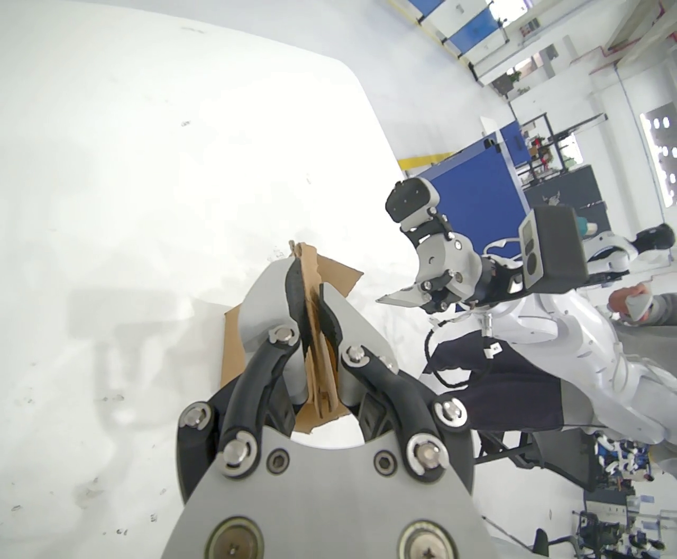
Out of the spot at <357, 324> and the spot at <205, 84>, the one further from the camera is the spot at <205, 84>.
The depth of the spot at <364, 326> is 96 millimeters.
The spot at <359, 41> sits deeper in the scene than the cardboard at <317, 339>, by 2001 millimeters.
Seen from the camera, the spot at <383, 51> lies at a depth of 2409 millimeters.
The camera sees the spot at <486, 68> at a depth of 5063 millimeters.
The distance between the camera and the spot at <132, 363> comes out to 186 millimeters.
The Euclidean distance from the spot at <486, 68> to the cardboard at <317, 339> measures 7591 millimeters.
